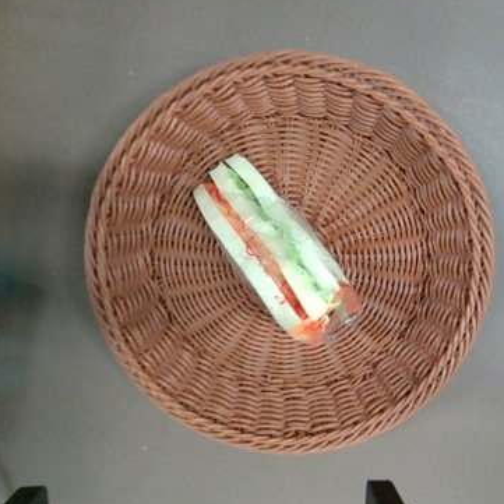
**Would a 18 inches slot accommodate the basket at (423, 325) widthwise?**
yep

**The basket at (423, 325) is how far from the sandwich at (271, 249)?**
Roughly 15.2 centimetres.

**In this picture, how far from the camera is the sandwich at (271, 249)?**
Maybe 34.5 centimetres.

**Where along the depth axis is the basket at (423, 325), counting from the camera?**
Around 42.6 centimetres.

